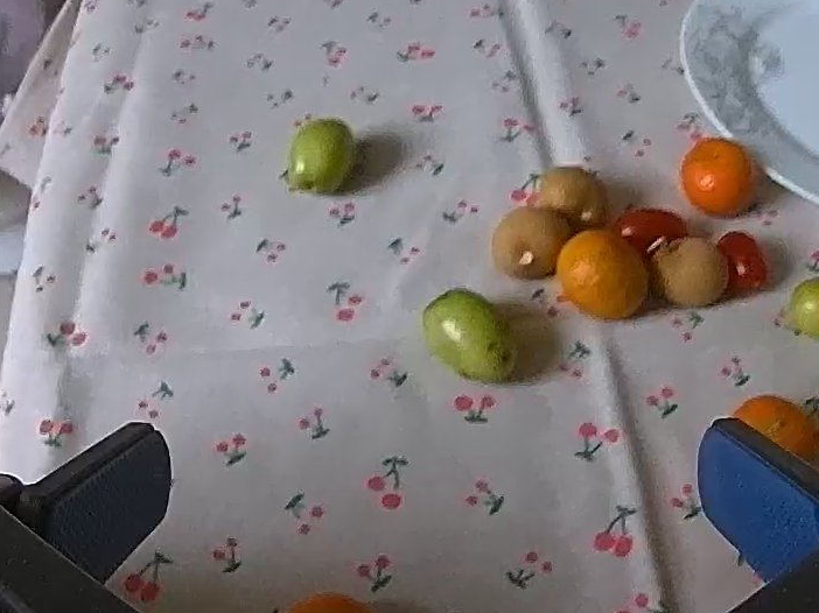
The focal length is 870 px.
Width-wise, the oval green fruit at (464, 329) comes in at 2.5 centimeters.
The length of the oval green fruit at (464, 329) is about 3.7 centimeters.
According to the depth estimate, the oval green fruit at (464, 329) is 29.3 centimeters from the camera.
